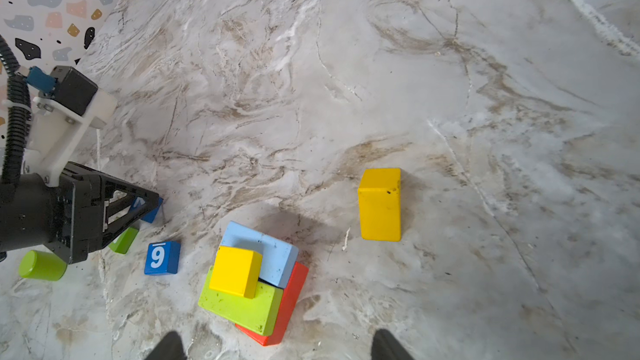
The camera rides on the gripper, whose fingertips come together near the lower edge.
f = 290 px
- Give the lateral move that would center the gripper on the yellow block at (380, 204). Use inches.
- Right: 3.1 inches
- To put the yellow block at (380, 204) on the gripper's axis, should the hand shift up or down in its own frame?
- Down
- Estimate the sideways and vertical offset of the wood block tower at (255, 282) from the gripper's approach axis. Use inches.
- Left: 0.5 inches / down: 2.5 inches
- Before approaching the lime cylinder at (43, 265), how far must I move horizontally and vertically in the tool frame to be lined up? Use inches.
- Left: 10.8 inches / down: 6.0 inches
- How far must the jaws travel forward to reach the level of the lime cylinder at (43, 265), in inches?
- Around 8.1 inches
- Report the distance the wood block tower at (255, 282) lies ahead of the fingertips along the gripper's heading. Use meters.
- Around 0.091 meters
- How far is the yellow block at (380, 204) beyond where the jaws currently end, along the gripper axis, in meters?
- Around 0.124 meters
